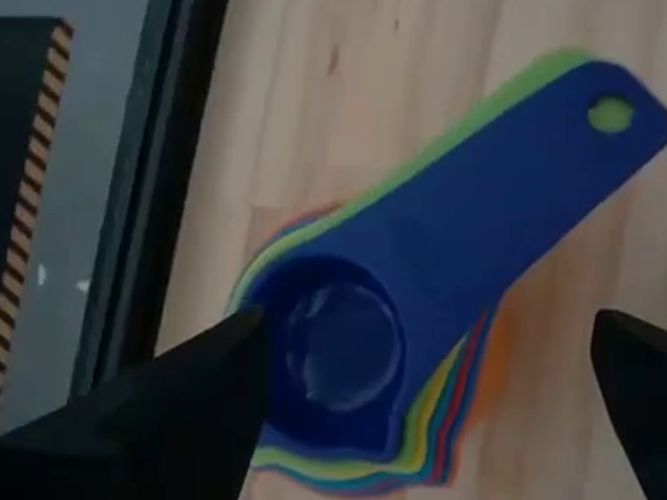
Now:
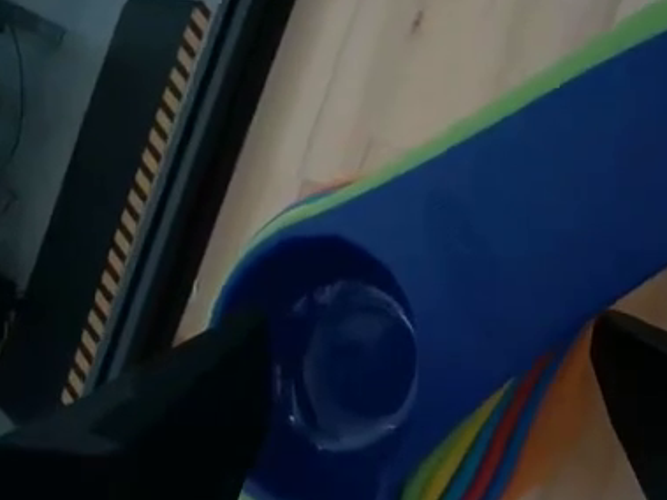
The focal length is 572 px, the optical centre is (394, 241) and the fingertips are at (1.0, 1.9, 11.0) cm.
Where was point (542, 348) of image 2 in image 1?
[481, 311]
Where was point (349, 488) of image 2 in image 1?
[364, 425]
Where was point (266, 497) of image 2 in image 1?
[294, 444]
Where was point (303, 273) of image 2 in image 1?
[306, 285]
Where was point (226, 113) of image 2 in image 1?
[175, 147]
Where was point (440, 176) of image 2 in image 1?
[397, 206]
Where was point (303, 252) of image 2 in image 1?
[301, 268]
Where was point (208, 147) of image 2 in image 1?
[164, 177]
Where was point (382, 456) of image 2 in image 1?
[387, 400]
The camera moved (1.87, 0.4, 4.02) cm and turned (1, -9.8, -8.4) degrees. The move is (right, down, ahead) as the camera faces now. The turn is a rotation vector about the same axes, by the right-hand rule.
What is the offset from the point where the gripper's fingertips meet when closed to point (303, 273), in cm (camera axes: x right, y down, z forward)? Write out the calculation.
Same point in image 1: (306, 285)
Lens distortion: small
Corrected for the turn = (306, 285) rotated by (-1, 9.8, 8.4) degrees = (398, 288)
Disparity in x = 398 - 303 = 95 px
Pixels from centre = 398 - 394 = 4 px
Depth = (focal length · move right - pixels from centre · move ahead) / disparity = (572 · 1.87 - 4 · 4.02) / 95 = (1069.64 - 16.08) / 95 = 1053.56 / 95 = 11.1 cm
Right of the camera = (x - centre x) · depth / focal length = (303 - 394) · 11.1 / 572 = -1.8 cm
Down from the camera = (y - centre y) · depth / focal length = (273 - 241) · 11.1 / 572 = 0.6 cm
Offset = (right, down, depth) - fingertips = (-1.8, 0.6, 11.1) - (1.0, 1.9, 11.0) = (-2.8, -1.3, 0.1) cm
Between the fingers? maybe
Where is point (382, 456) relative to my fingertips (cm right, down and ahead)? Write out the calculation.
Same point in image 1: (387, 400)
Lens distortion: small
Corrected for the turn = (387, 400) rotated by (-1, 9.8, 8.4) degrees = (461, 417)
Disparity in x = 461 - 382 = 79 px
Pixels from centre = 461 - 394 = 67 px
Depth = (focal length · move right - pixels from centre · move ahead) / disparity = (572 · 1.87 - 67 · 4.02) / 79 = (1069.64 - 269.34) / 79 = 800.3 / 79 = 10.1 cm
Right of the camera = (x - centre x) · depth / focal length = (382 - 394) · 10.1 / 572 = -0.2 cm
Down from the camera = (y - centre y) · depth / focal length = (456 - 241) · 10.1 / 572 = 3.8 cm
Offset = (right, down, depth) - fingertips = (-0.2, 3.8, 10.1) - (1.0, 1.9, 11.0) = (-1.2, 1.9, -0.9) cm
Between the fingers? maybe
